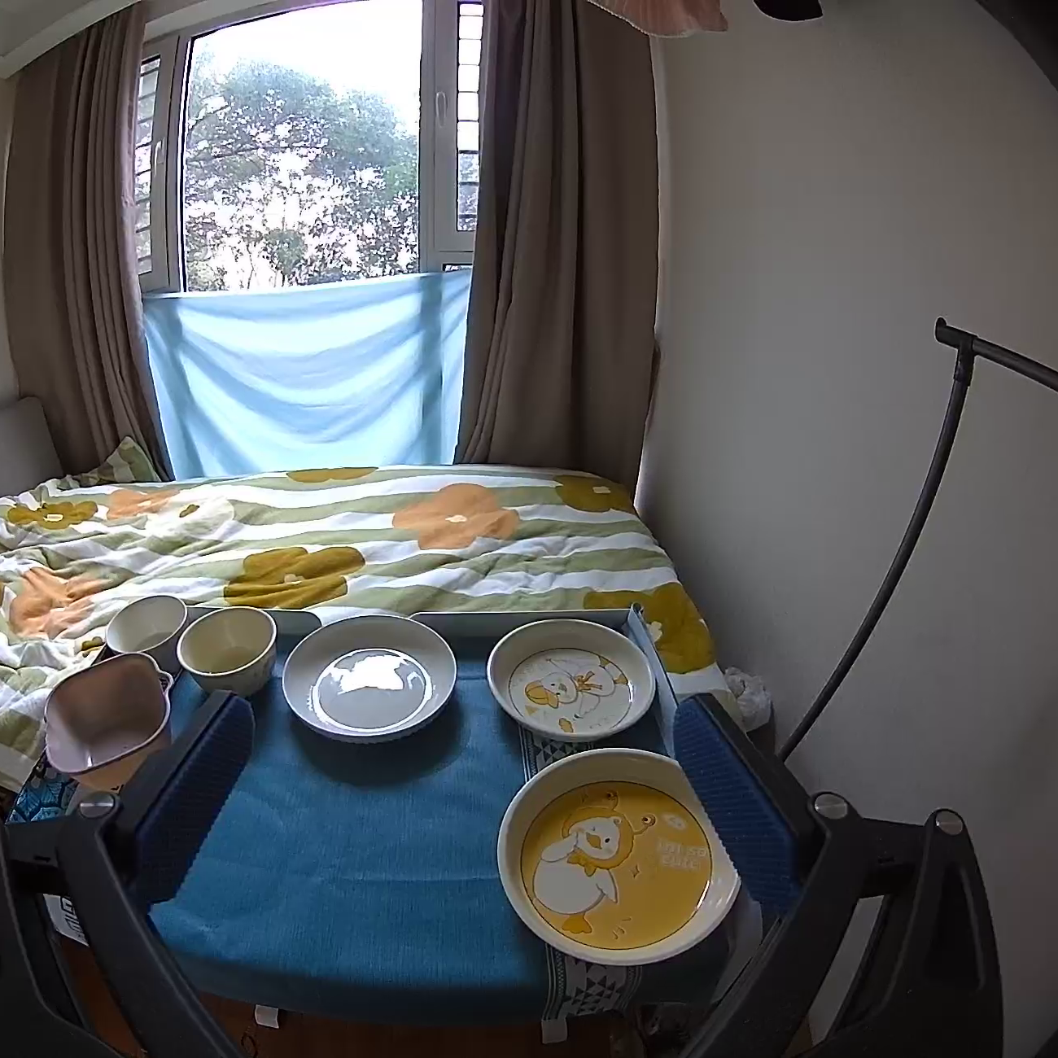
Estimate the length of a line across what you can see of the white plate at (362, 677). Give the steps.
Physical span ≈ 18.1 cm
Opposite edges: (282, 678), (455, 678)
Span in the image = 455 - 282 = 173 px
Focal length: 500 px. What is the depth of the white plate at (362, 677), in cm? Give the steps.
Distance = focal length * physical span / span in the image = 500 * 18.1 / 173 = 52.3 cm
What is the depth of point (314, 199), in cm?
129.7
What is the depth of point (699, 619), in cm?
84.5
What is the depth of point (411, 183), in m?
1.295
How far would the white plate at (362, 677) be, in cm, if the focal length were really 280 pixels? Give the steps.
Distance = focal length * physical span / span in the image = 280 * 18.1 / 173 = 29.3 cm
